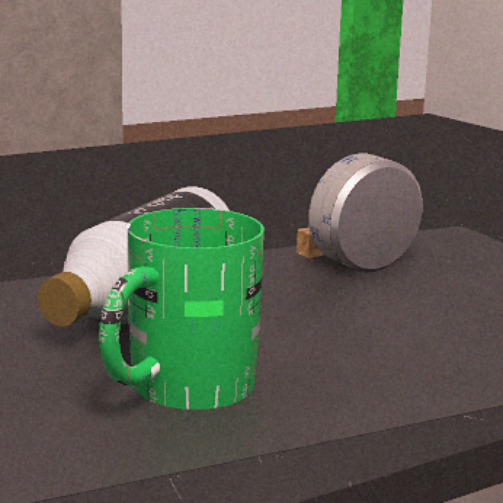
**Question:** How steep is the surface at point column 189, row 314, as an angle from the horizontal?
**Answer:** about 89 deg

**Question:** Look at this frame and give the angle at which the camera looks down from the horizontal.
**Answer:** about 19 deg

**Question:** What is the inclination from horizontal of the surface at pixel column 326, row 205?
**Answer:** about 74 deg

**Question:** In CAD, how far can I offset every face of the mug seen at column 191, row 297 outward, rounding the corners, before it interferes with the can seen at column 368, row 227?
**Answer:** about 0.154 m

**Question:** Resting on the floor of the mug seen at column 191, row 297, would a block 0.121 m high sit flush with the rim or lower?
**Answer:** no

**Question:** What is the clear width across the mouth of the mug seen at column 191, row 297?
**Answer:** about 0.071 m

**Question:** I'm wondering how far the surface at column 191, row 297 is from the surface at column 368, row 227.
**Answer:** about 0.249 m

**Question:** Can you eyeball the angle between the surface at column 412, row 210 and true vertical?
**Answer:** about 0 deg

